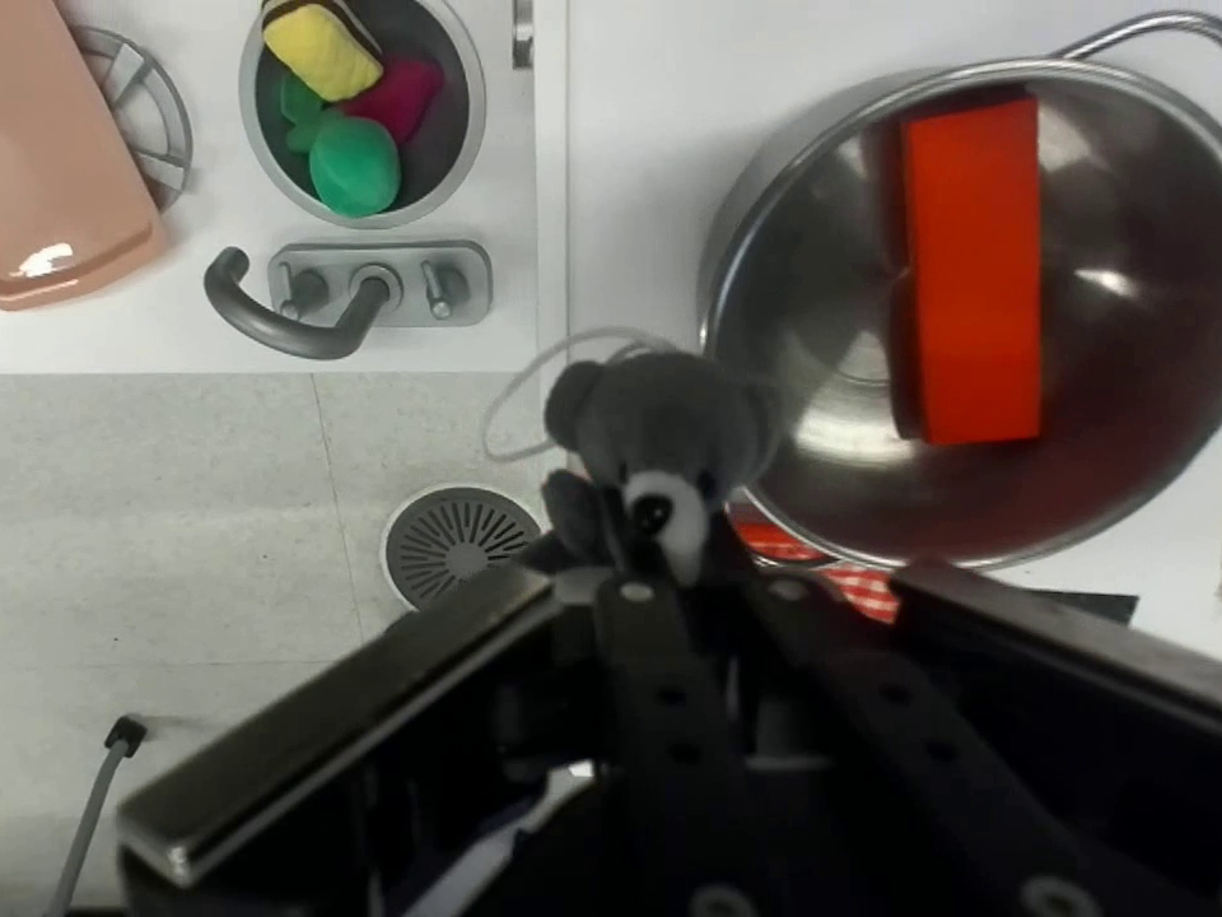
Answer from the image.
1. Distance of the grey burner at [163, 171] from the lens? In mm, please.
approx. 641 millimetres
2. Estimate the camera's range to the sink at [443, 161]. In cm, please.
approx. 63.5 centimetres
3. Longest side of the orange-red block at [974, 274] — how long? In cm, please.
approx. 8.6 centimetres
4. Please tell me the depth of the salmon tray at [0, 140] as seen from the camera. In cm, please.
approx. 62.8 centimetres
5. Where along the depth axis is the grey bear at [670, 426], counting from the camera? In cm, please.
approx. 15.3 centimetres
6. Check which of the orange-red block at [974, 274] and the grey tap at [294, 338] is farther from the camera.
the grey tap
